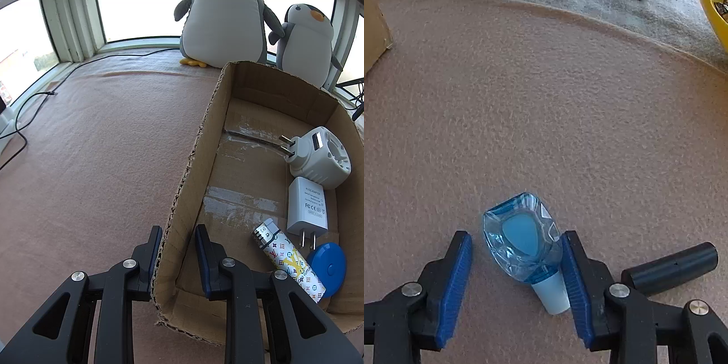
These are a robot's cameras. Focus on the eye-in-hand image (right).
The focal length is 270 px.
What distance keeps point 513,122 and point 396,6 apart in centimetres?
17.3

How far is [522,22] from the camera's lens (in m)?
0.178

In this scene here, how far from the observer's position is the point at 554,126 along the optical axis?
150 mm

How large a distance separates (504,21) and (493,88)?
0.067 m

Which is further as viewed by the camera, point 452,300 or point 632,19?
point 632,19

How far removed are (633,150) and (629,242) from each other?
52mm

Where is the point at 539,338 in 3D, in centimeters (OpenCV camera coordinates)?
(-0.1, 7.5, 11.5)

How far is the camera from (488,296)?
0.119 metres

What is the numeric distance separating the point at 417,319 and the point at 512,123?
0.112 metres

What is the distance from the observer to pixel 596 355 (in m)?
0.113

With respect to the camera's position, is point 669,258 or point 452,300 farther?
point 669,258

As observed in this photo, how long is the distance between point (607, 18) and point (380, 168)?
0.663ft

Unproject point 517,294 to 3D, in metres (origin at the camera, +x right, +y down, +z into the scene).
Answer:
(-0.012, 0.053, 0.121)

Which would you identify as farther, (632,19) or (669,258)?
(632,19)

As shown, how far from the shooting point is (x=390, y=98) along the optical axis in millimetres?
149

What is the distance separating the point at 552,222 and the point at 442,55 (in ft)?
0.441

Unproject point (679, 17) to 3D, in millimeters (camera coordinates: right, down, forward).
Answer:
(132, -151, 201)

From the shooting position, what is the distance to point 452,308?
0.257 feet

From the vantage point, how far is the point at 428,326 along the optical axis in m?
0.065

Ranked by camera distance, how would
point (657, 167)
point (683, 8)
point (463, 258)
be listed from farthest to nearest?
1. point (683, 8)
2. point (657, 167)
3. point (463, 258)

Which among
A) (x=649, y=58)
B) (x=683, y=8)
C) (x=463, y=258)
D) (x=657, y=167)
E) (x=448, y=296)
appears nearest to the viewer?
(x=448, y=296)

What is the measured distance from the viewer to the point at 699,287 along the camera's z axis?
0.418 feet

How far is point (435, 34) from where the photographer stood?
0.170 meters
